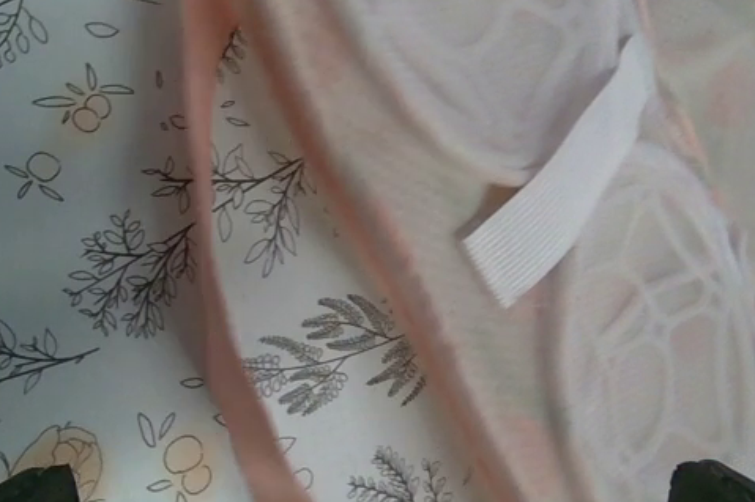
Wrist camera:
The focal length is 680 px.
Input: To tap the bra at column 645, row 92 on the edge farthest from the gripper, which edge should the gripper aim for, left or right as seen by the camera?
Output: Right
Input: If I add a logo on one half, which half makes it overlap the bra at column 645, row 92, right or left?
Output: Right
